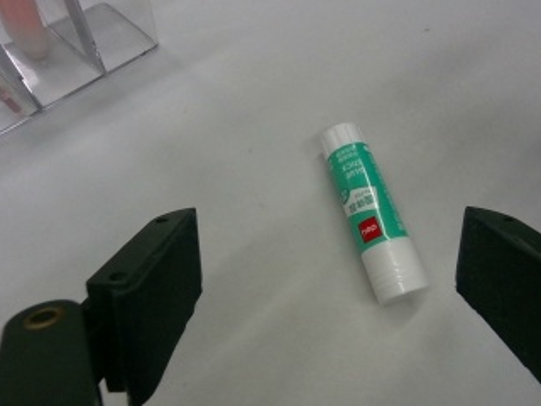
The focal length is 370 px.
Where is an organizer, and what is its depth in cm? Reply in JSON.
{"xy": [53, 58], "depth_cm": 19.0}
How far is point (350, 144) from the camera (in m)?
0.197
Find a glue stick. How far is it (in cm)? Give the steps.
Pixel: (372, 210)
Edge pixels: (337, 126), (404, 294)
Span in pixels = √((404 − 337)² + (294 − 126)²) = 181 px
Physical span ≈ 9.5 cm
Depth = focal length × physical span / span in pixels = 370 × 9.5 / 181 = 19.4 cm
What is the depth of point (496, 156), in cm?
24.3
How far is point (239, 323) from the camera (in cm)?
16.9
